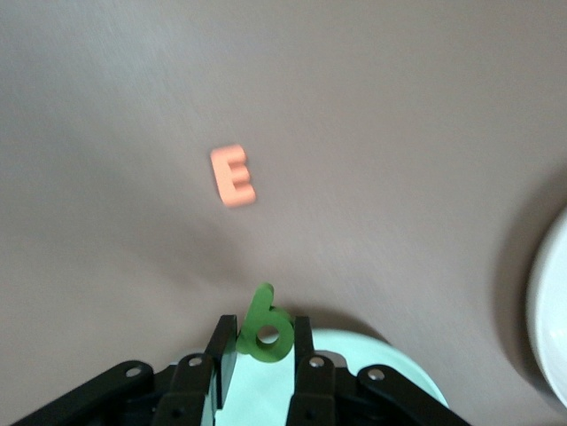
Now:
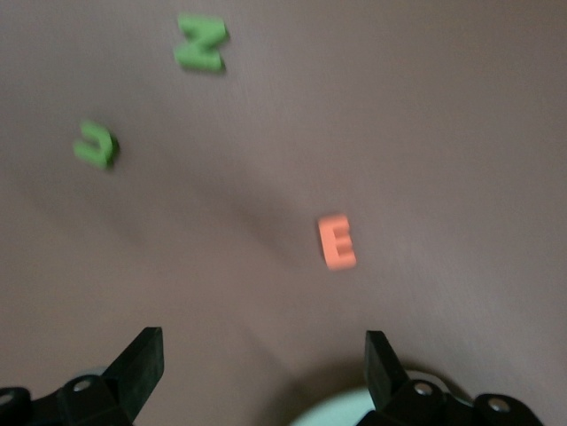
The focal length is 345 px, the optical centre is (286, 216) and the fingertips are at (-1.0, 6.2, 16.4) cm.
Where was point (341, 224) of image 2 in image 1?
[237, 155]
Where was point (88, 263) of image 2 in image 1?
out of view
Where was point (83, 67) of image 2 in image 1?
out of view
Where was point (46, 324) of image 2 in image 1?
out of view
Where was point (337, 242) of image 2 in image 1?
[234, 176]
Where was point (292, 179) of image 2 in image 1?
[180, 110]
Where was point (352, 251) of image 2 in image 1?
[250, 185]
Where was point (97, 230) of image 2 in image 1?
out of view
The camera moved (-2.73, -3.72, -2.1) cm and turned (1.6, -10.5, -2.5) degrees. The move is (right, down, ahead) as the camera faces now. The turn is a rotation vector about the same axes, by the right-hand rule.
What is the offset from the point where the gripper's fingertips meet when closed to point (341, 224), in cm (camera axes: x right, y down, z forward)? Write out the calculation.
Match in image 1: (237, 155)
Lens distortion: small
With the camera's turn undone = (237, 155) rotated by (-1.6, 10.5, 2.5) degrees = (303, 165)
Shift in y = 165 − 224 = -59 px
Pixels from centre = 165 − 216 = -51 px
Depth = (focal length × move down − pixels from centre × move ahead) ÷ shift = (345 × (-3.72) − (-51) × (-2.1)) ÷ (-59) = (-1283.4 − 107.1) ÷ (-59) = -1390.5 ÷ (-59) = 23.6 cm
Right of the camera = (x − centre x) × depth ÷ focal length = (341 − 286) × 23.6 ÷ 345 = 3.8 cm
Down from the camera = (y − centre y) × depth ÷ focal length = (224 − 216) × 23.6 ÷ 345 = 0.5 cm
From the fingertips = (right, down, depth) − fingertips = (3.8, 0.5, 23.6) − (-1.0, 6.2, 16.4) = (4.8, -5.7, 7.2) cm
Between the fingers? no
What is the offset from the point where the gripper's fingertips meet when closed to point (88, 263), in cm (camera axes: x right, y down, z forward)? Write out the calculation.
Match in image 1: out of view, so can't triangulate
Depth ≈ 24.5 cm
Right of the camera = (x − centre x) × depth ÷ focal length = (88 − 286) × 24.5 ÷ 345 = -14.1 cm
Down from the camera = (y − centre y) × depth ÷ focal length = (263 − 216) × 24.5 ÷ 345 = 3.3 cm
From the fingertips = (right, down, depth) − fingertips = (-14.1, 3.3, 24.5) − (-1.0, 6.2, 16.4) = (-13.1, -2.9, 8.1) cm
Between the fingers? no
